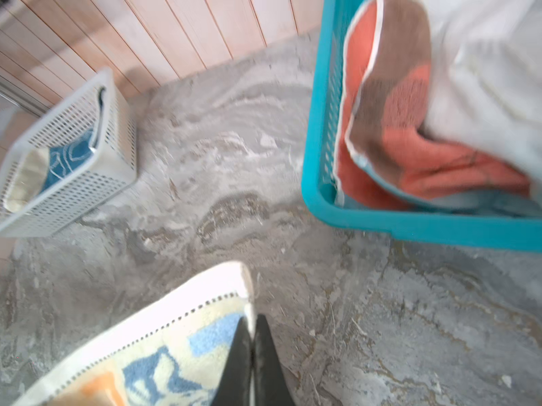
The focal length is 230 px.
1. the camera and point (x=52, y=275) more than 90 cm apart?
No
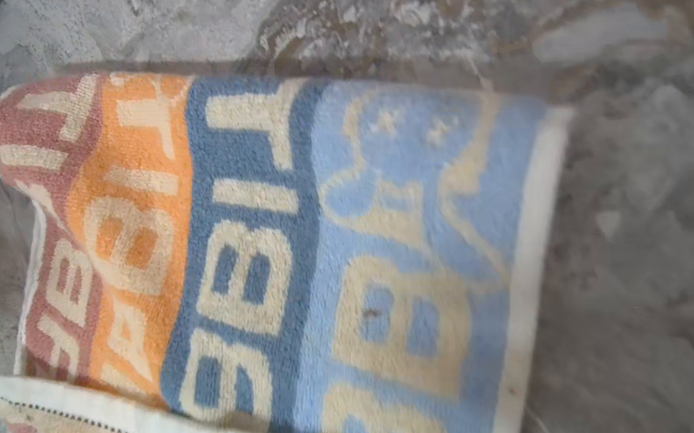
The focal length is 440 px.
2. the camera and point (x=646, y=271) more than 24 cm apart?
No
